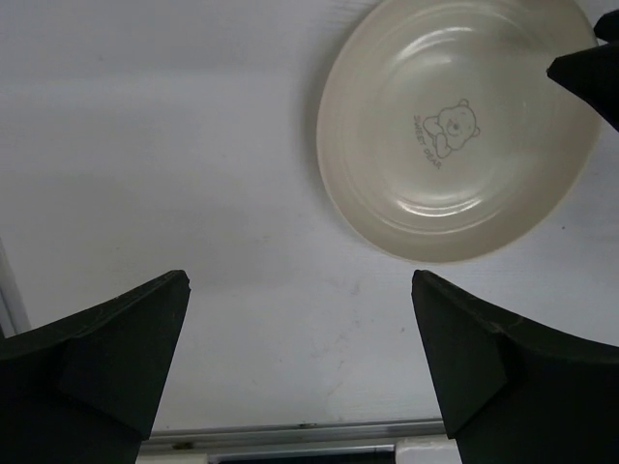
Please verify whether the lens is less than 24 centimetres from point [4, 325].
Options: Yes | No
No
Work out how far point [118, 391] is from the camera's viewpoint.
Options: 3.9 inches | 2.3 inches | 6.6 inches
3.9 inches
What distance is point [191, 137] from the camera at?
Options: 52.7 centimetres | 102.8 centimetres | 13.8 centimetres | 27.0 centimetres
27.0 centimetres
